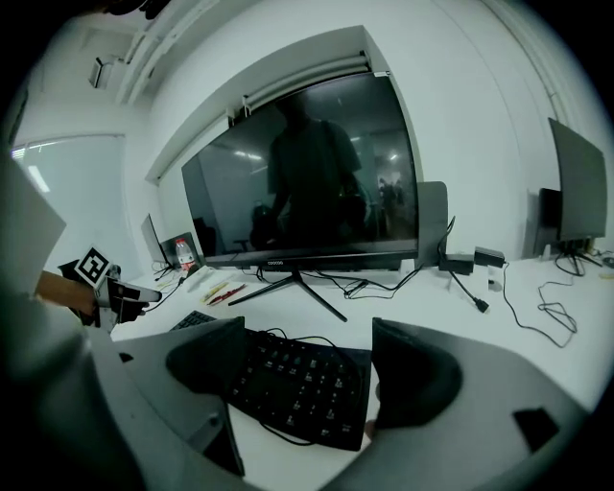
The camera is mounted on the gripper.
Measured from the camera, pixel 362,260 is 271 millimetres away.
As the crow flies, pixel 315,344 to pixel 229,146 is 441 millimetres.
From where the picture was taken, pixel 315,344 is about 190 millimetres away.
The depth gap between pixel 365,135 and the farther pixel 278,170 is 69 millimetres.
